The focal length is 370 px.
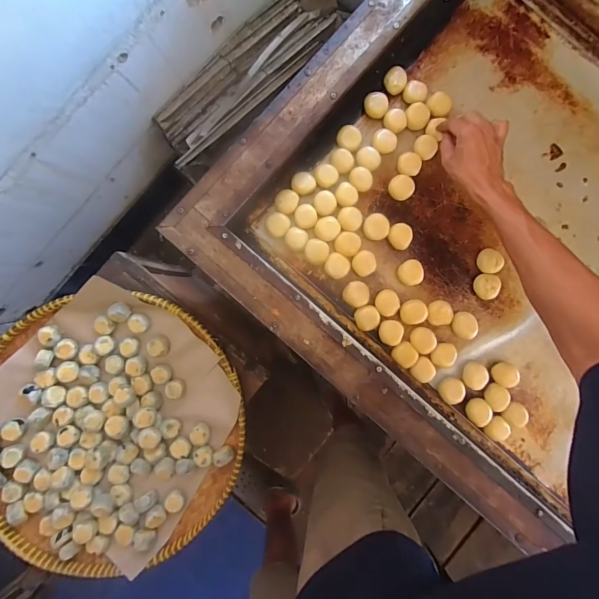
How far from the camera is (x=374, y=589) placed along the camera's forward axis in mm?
486

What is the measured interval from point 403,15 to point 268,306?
454 millimetres

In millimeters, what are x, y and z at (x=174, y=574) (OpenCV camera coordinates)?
(-426, 933, 1408)

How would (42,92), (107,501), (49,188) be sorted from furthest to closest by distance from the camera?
(49,188)
(107,501)
(42,92)

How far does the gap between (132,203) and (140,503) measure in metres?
0.83

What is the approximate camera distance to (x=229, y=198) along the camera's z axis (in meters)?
0.51

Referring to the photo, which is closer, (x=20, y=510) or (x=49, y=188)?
(x=20, y=510)

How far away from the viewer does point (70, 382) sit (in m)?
0.74

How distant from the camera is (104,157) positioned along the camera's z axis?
2.943 feet

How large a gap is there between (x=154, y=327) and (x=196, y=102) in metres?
0.59

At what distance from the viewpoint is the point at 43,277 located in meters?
1.08

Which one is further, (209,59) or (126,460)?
(209,59)

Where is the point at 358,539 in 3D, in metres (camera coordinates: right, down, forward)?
(0.090, 0.352, 0.594)

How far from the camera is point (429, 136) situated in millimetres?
552

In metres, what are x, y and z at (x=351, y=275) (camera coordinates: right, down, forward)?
(0.083, -0.042, 0.583)

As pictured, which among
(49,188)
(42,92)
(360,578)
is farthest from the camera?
(49,188)

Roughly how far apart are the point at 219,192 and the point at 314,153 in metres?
0.18

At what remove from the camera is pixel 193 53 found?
2.807 feet

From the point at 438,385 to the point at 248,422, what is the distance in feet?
2.85

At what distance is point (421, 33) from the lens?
1.845 feet

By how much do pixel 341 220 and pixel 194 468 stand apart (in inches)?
21.34

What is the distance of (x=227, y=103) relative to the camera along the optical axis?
3.004 feet

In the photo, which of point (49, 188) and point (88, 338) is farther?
point (49, 188)
